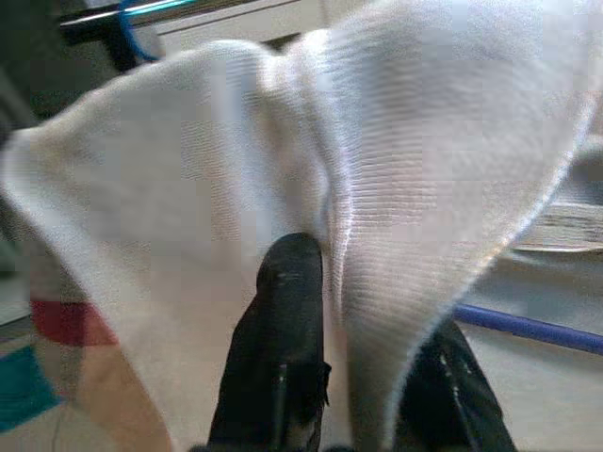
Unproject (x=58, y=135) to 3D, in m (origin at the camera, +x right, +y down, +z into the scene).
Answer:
(-0.063, -0.023, 0.097)

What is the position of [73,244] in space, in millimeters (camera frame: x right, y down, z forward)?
(-70, 6, 115)

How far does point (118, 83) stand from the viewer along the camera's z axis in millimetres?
91

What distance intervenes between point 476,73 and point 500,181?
1.8 cm

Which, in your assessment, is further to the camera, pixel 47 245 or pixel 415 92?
pixel 47 245

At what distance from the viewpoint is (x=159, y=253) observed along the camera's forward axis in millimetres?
114

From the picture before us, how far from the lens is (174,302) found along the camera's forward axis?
122 millimetres

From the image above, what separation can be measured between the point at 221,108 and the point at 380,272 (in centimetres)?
5.1

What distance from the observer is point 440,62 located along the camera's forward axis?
6.5 centimetres

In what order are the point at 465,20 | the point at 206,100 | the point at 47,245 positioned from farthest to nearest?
the point at 47,245 → the point at 206,100 → the point at 465,20

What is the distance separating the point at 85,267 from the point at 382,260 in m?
0.095

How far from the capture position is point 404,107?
0.231ft

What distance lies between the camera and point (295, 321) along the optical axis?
6.3 centimetres

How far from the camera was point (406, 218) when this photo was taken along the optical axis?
7.0 centimetres

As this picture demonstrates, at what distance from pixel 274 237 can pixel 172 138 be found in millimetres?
36

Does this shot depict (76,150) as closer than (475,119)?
No

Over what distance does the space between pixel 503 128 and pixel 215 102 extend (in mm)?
58

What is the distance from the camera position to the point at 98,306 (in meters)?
0.122

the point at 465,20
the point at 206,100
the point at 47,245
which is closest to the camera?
the point at 465,20

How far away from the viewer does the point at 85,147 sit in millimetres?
100

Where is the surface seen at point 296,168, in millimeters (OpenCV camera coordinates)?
(-2, -13, 88)

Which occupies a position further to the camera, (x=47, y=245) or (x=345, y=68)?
(x=47, y=245)
